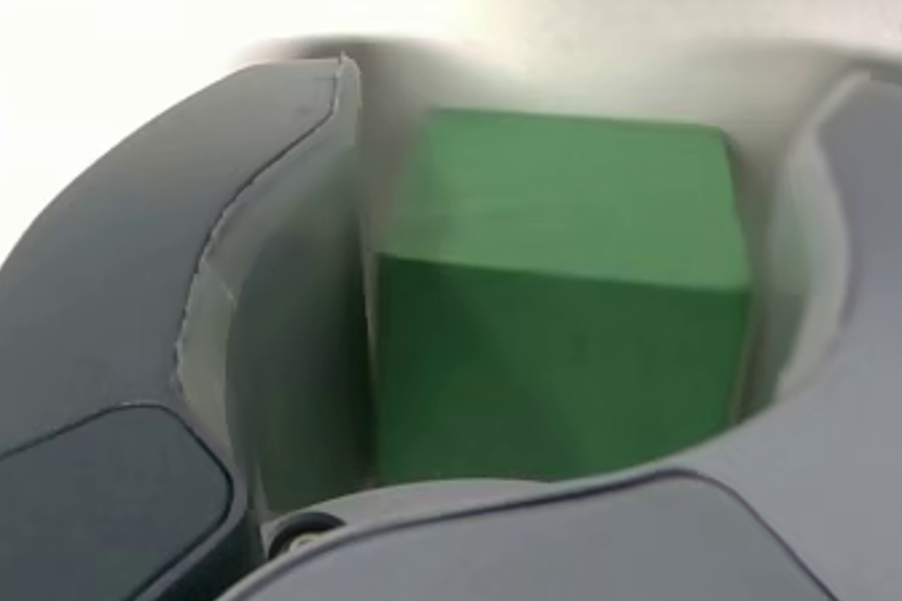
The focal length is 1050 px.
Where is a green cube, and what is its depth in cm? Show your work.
Pixel: (559, 253)
Edges: (377, 296), (747, 296)
Span in pixels = 747 − 377 = 370 px
True span ≈ 3.8 cm
Distance from the camera = focal length × true span / span in pixels = 1050 × 3.8 / 370 = 10.8 cm
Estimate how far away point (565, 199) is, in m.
0.12
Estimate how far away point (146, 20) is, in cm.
15.1
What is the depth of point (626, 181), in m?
0.12
